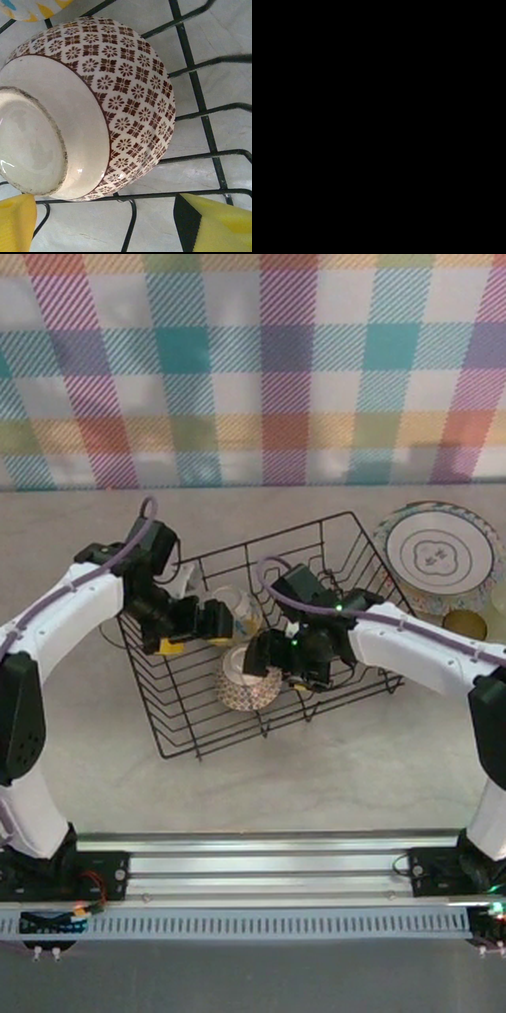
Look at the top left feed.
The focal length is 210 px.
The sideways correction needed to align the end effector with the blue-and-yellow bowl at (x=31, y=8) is 4.4 centimeters left.
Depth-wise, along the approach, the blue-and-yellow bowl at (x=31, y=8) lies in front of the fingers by 7.4 centimeters.
